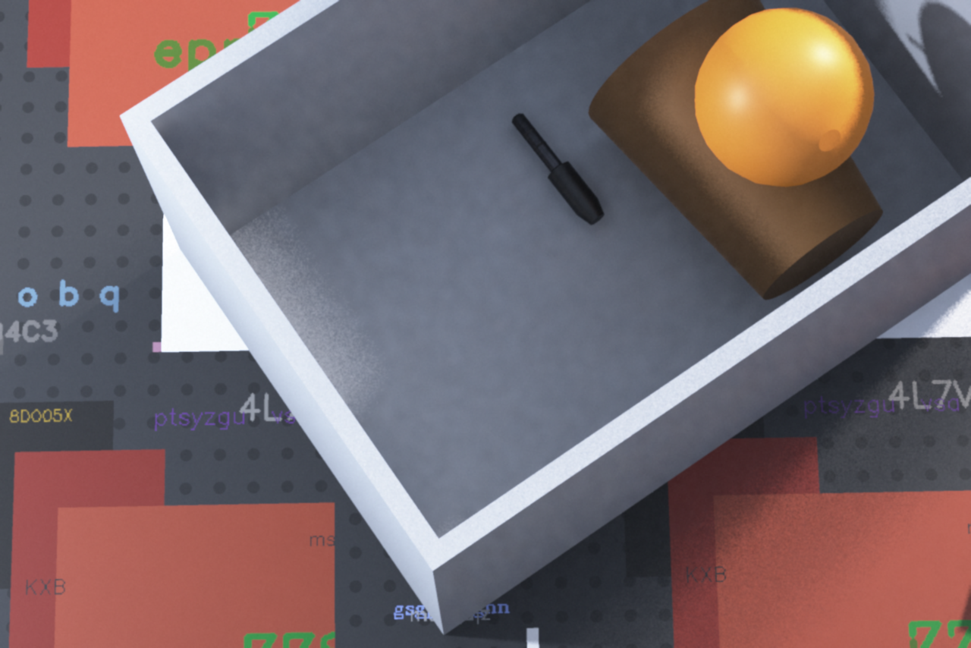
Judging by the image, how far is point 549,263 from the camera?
1040 mm

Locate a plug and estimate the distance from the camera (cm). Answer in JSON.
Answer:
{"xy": [561, 174], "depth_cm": 103.8}

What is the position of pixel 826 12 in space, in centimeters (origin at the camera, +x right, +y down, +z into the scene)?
(14.8, -13.6, 106.7)

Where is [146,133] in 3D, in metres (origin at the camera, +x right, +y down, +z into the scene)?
(-0.121, -0.068, 0.879)

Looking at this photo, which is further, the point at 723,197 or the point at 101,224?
the point at 101,224

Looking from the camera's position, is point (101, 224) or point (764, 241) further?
point (101, 224)

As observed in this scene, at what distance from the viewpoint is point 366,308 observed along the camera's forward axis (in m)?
1.03

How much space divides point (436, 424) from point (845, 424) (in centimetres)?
17.1

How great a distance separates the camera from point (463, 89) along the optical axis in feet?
3.48

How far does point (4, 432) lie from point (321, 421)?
194mm

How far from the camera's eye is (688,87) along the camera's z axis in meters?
0.97

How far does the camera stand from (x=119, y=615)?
1006 millimetres

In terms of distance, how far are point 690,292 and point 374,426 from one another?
0.14m

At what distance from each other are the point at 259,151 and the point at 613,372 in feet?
0.58

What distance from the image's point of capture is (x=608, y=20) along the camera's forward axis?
106.7 cm

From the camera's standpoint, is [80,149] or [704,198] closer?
[704,198]

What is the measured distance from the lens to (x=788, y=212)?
0.97m

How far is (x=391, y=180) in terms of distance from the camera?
3.443ft
